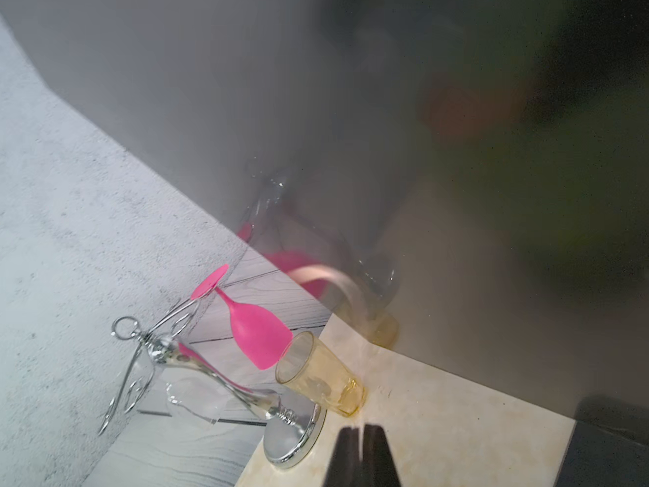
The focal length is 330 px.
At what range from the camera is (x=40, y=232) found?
1.834ft

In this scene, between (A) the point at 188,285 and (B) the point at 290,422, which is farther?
(A) the point at 188,285

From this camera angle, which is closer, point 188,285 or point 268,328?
point 268,328

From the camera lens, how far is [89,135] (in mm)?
588

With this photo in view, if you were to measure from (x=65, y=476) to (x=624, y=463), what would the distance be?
73.6 centimetres

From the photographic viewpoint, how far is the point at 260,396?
0.560 meters

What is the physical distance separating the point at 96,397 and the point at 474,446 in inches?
22.82

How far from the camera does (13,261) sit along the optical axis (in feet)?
1.789

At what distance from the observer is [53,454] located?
563 mm

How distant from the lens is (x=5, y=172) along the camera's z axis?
54.3 centimetres

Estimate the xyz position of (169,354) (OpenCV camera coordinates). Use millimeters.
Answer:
(-214, 145, 502)

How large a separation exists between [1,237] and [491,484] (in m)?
0.710

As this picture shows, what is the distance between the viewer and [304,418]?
566 millimetres

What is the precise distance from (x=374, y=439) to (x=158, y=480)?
70.4 cm

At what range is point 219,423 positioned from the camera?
673 mm

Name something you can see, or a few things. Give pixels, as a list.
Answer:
- glass rack (288,440)

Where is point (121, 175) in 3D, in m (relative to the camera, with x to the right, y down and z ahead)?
(-0.338, -0.108, 0.607)
